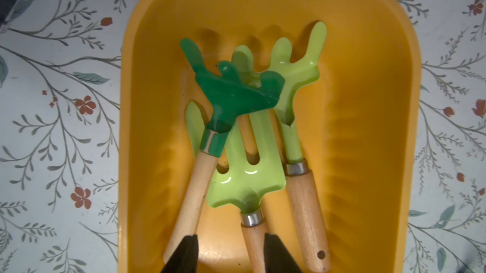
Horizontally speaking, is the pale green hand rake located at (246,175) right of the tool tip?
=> Yes
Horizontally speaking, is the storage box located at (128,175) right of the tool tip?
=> No
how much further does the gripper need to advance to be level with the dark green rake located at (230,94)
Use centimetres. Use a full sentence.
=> Depth-wise, along the approach, the dark green rake located at (230,94) lies in front of the fingers by 7.0 centimetres.
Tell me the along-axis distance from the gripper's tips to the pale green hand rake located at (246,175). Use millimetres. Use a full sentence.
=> Ignoring sideways offset, the pale green hand rake located at (246,175) is ahead of the fingertips along the gripper's pointing direction by 63 millimetres.
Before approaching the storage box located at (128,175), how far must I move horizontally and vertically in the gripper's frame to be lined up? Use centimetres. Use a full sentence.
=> The sideways and vertical offset from the gripper's axis to the storage box located at (128,175) is 5.2 centimetres left and 2.9 centimetres up.
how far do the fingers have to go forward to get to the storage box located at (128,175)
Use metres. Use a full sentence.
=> In the pointing direction, the distance still to close between the jaws and the storage box located at (128,175) is 0.017 metres.
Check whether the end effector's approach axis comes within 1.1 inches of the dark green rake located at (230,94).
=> No
